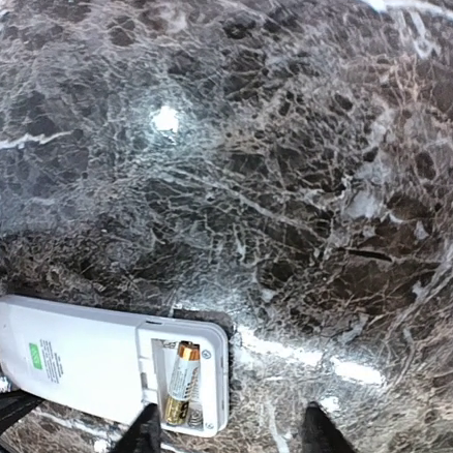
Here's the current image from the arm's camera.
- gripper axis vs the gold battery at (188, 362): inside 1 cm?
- nope
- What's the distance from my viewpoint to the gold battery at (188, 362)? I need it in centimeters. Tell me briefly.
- From the lens, the gold battery at (188, 362) is about 13.8 cm away.
